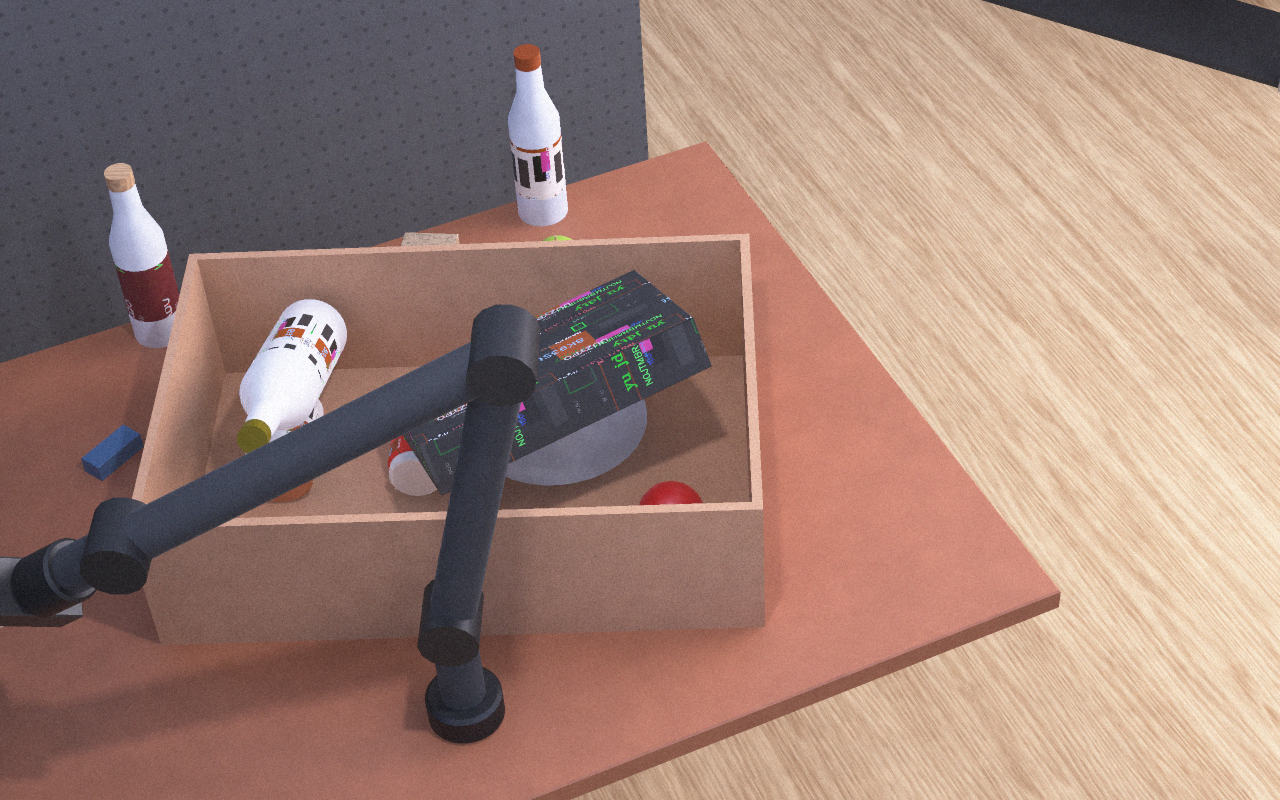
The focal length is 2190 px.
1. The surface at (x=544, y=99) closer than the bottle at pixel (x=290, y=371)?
no
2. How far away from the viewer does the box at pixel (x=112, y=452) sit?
2.34 m
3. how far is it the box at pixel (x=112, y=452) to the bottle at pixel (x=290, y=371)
0.29 m
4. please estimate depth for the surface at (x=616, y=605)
2.13 m
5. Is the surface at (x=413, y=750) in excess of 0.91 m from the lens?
yes
